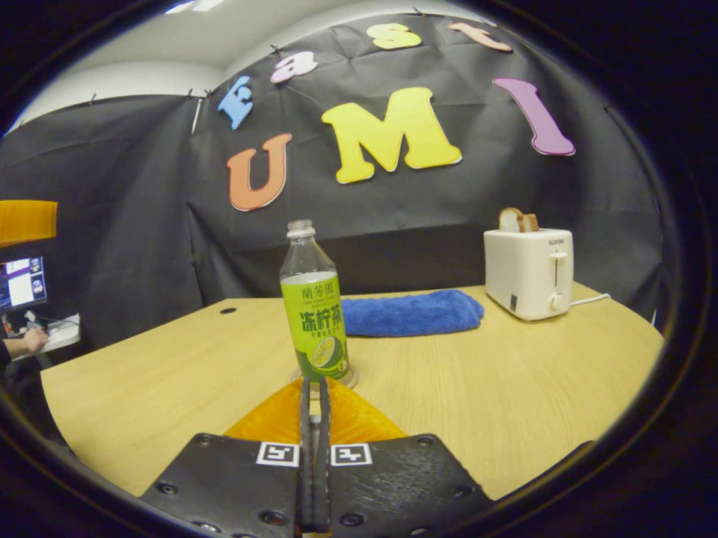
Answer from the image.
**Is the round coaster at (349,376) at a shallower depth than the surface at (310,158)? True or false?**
true

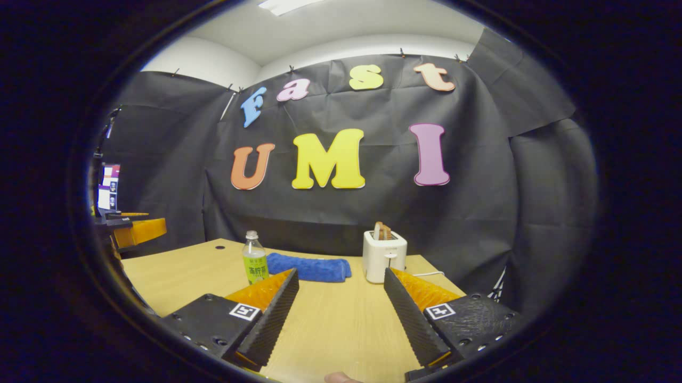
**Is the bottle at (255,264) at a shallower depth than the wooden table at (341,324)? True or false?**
false

